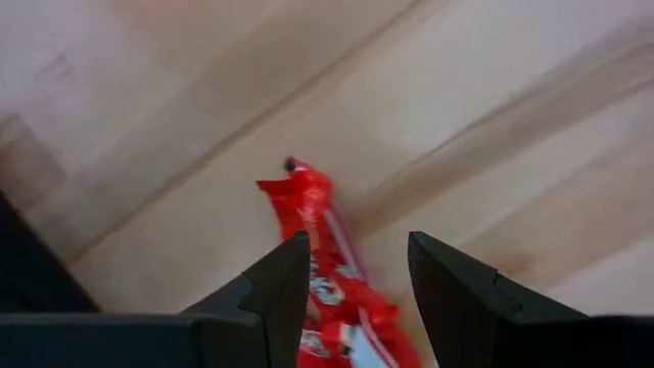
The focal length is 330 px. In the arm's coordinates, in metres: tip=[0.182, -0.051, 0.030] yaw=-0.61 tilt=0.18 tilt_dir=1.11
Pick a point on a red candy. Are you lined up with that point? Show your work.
Red candy: pixel (326, 271)
Spot straight below the gripper: (355, 214)
Gap right in the picture ≈ -0.011 m
Gap up in the picture ≈ -0.020 m
Picture right, in the arm's axes = (cos(yaw), sin(yaw)) = (cos(-0.61), sin(-0.61)) = (0.820, -0.573)
Picture up, in the arm's axes = (-sin(yaw), cos(yaw)) = (0.573, 0.820)
Move = gap right · picture right + gap up · picture up = -0.011 · (0.820, -0.573) + (-0.020) · (0.573, 0.820) = (-0.020, -0.010) m
Target = tip + move = (0.182, -0.051) + (-0.020, -0.010) = (0.162, -0.061) m
Distance to move = √((-0.020)² + (-0.010)²) = 0.022 m
Lined up (within 0.02 m)? 0.022 ≥ 0.02, so no
